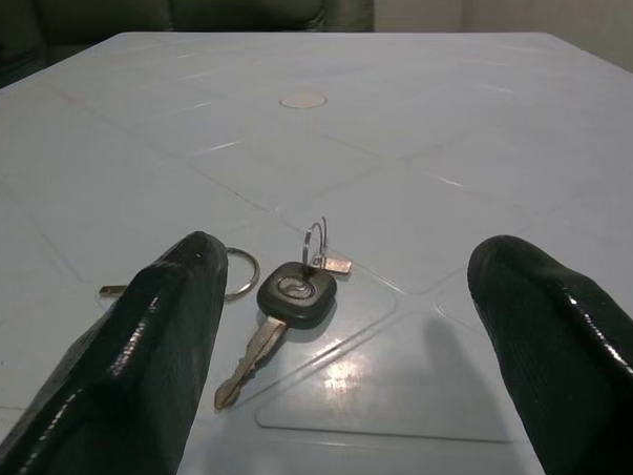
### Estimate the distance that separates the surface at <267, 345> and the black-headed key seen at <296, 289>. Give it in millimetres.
It's about 31 mm.

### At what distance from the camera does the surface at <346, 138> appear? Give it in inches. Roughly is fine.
It's roughly 15 in from the lens.

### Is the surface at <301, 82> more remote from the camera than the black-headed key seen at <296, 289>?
Yes.

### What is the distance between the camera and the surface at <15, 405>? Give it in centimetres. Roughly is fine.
17 cm or so.

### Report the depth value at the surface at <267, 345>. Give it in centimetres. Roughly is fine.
Roughly 18 cm.

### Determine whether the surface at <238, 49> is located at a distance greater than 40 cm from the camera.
Yes.

